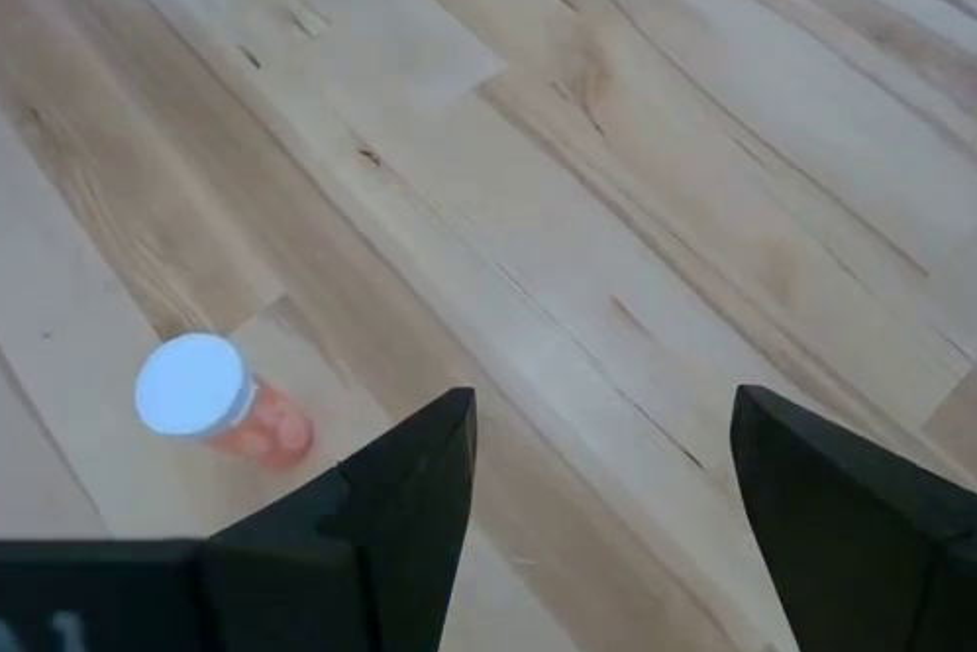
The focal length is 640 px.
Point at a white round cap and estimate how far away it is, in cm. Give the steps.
Location: (197, 387)
Edge pixels: (138, 408), (245, 365)
Size in pixels = √((245 - 138)² + (408 - 365)²) = 115 px
True size ≈ 2.7 cm
Depth = focal length · true size / size in pixels = 640 · 2.7 / 115 = 15.0 cm
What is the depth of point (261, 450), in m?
0.190
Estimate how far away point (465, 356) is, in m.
0.225
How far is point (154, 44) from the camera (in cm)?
28.1
